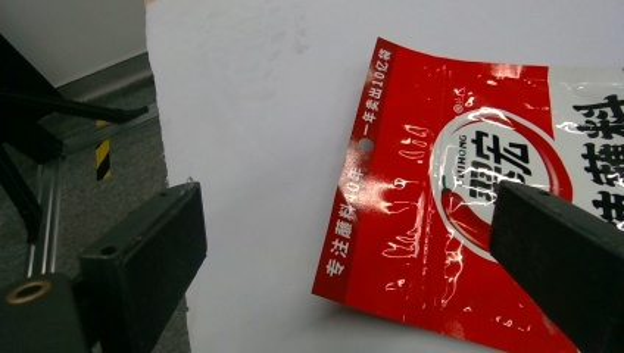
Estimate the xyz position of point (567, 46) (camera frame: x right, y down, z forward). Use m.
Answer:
(0.167, -0.086, 0.208)

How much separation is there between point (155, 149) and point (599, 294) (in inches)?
48.81

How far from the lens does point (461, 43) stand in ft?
0.745

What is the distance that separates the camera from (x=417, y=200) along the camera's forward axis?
6.04 inches

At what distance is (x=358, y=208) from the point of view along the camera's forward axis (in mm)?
148

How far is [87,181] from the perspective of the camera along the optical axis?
3.629 ft

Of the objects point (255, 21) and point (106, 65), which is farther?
point (106, 65)

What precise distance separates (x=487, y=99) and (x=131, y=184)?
113.0cm

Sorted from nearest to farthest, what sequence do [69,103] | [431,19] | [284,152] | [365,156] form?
[365,156] → [284,152] → [431,19] → [69,103]

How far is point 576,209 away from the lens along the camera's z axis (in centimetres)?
7.6

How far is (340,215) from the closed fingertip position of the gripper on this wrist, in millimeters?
33

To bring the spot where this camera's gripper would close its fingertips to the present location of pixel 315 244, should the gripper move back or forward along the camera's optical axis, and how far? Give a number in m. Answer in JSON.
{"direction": "forward", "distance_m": 0.050}

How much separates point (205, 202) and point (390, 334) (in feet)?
0.402

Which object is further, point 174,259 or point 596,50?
point 596,50

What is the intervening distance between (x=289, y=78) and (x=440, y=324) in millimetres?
186

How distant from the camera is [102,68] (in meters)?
1.305

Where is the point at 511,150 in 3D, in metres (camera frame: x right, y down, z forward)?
(0.102, -0.013, 0.163)

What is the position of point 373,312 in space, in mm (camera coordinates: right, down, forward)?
(24, 54, 128)

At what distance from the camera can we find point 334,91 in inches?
8.73

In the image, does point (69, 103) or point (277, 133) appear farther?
point (69, 103)

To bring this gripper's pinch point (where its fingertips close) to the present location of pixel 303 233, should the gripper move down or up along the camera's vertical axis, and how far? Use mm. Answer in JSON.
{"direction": "down", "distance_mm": 22}

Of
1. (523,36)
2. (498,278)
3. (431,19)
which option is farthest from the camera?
(431,19)

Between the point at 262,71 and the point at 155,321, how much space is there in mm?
213

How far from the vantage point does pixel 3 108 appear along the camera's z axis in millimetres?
1029

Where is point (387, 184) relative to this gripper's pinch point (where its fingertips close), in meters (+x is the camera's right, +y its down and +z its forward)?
(0.027, -0.004, 0.044)

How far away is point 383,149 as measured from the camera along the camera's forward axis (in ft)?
0.548
